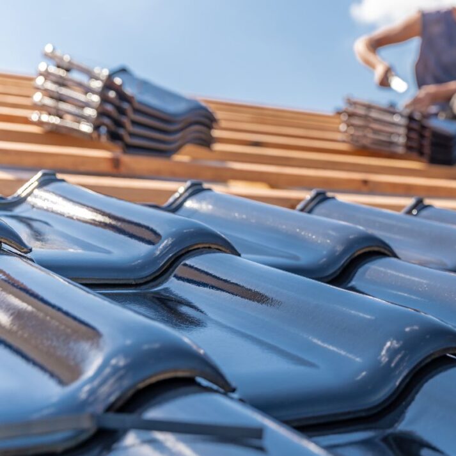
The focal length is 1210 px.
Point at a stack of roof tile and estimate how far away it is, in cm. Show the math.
Location: (116, 107)
Edge pixels: (35, 85), (211, 135)
Apparent size = √((211 - 35)² + (135 - 85)²) = 183 px
Physical size ≈ 46.3 cm
Depth = focal length × physical size / apparent size = 1210 × 46.3 / 183 = 306.1 cm
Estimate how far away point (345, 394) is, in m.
1.727
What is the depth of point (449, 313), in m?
1.923
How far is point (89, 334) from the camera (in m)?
1.682
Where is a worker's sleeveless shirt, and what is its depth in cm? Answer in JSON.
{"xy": [453, 47], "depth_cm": 439.9}
